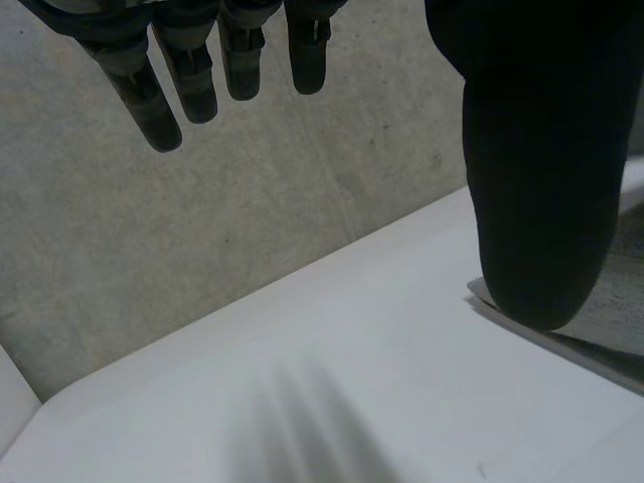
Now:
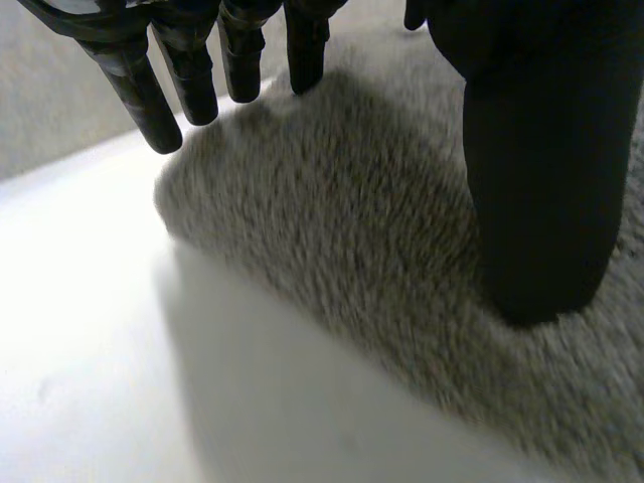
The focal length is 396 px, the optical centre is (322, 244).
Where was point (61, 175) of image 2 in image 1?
[276, 298]
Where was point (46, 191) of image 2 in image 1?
[271, 312]
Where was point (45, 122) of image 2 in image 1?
[260, 256]
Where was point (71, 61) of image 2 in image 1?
[282, 210]
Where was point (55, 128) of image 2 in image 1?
[266, 260]
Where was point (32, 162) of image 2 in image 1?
[248, 288]
